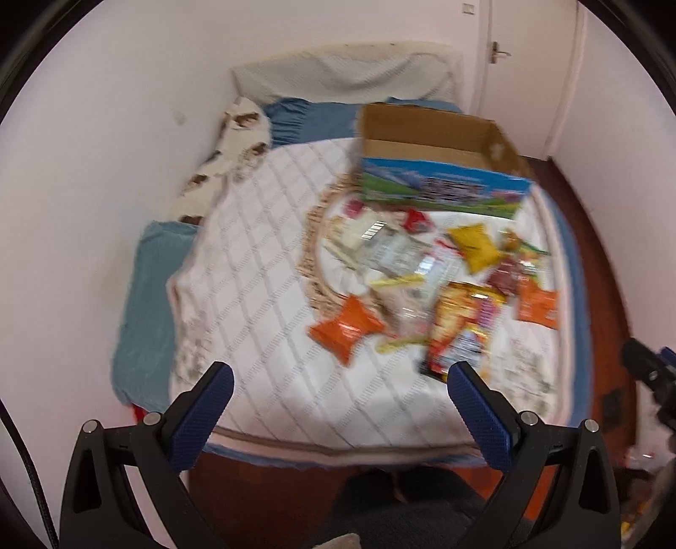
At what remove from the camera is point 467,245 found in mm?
410

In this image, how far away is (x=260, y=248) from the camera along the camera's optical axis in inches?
19.29

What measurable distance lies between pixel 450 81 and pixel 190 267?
1805 millimetres

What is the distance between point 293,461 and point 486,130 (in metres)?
0.852

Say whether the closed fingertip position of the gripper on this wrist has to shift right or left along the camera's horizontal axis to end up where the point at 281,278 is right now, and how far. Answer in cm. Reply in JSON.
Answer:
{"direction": "left", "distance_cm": 10.4}

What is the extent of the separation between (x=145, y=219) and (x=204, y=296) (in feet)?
2.259

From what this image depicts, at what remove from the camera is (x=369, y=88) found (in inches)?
52.10

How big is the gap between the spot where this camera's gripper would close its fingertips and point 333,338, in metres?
0.262

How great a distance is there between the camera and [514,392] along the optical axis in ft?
1.077

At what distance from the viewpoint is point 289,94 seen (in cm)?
138.1

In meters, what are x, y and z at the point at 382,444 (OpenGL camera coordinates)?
(0.074, -0.268, -0.378)

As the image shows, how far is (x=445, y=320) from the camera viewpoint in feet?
1.225

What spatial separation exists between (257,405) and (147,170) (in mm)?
1018

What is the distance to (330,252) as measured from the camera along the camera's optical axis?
1.542 feet

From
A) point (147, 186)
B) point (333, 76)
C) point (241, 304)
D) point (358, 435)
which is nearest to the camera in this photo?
point (358, 435)

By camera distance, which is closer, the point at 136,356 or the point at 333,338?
the point at 333,338

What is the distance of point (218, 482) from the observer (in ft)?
2.884

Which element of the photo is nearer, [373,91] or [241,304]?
[241,304]

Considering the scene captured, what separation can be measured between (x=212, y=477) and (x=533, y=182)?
157.3 centimetres

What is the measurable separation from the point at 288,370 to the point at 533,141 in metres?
2.526

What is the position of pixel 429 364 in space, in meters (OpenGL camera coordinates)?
(0.139, -0.119, -0.368)

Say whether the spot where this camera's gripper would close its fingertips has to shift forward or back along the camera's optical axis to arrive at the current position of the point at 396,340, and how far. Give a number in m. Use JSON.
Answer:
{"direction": "forward", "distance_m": 0.258}

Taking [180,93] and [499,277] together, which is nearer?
[499,277]

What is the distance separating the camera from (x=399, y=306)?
0.384 meters

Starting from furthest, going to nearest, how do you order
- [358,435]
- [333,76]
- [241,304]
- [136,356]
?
1. [333,76]
2. [136,356]
3. [241,304]
4. [358,435]

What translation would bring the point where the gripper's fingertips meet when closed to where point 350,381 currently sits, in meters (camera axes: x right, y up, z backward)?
(0.017, -0.113, -0.253)

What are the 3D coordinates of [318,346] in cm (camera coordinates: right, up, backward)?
(-3.2, -9.6, -40.8)
